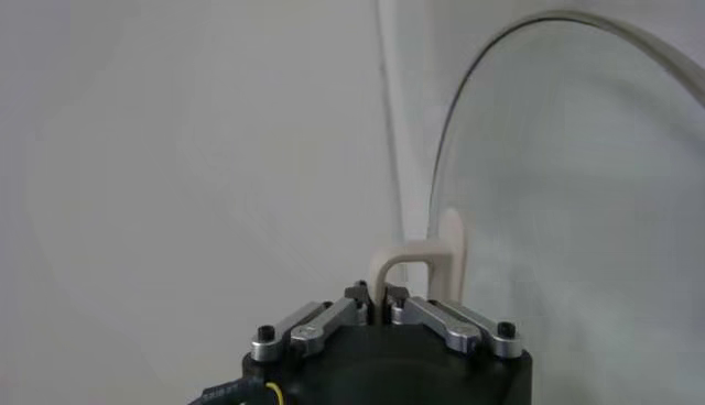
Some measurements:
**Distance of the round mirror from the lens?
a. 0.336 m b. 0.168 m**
b.

